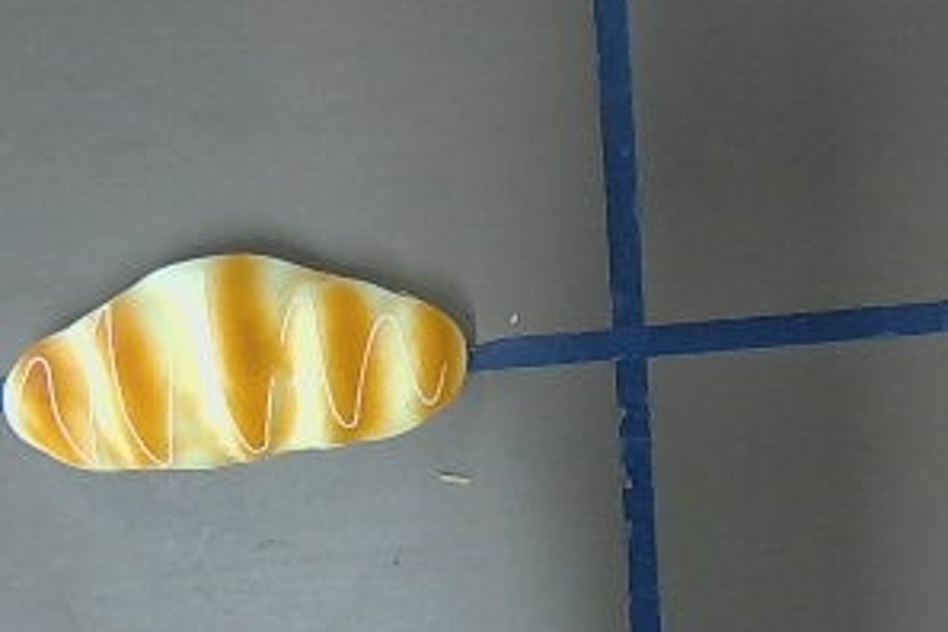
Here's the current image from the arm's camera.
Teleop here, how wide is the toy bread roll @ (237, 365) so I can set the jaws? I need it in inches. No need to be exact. That'd be about 2 inches.
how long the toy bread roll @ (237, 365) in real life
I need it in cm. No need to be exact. It measures roughly 14 centimetres.
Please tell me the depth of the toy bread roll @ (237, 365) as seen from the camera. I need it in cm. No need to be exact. Somewhere near 43 centimetres.
